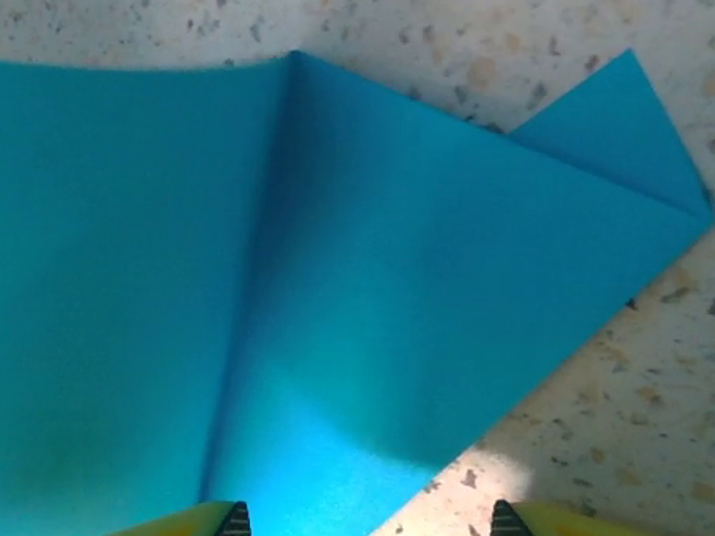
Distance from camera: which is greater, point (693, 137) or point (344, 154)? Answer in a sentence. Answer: Point (344, 154), it's more distant.
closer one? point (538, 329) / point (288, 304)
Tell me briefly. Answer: Point (538, 329).
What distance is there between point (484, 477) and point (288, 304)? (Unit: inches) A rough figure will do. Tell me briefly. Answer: Around 2 inches, point to point.
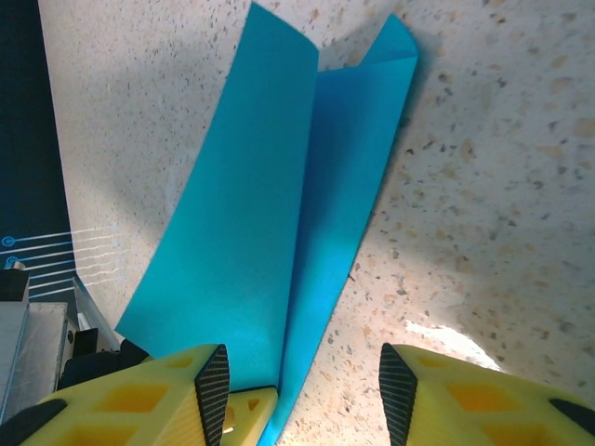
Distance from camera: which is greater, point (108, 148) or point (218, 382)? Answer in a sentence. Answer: Point (108, 148), it's more distant.
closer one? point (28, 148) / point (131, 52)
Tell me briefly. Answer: Point (131, 52).
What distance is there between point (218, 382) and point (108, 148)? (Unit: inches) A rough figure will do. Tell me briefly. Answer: Around 13 inches, point to point.
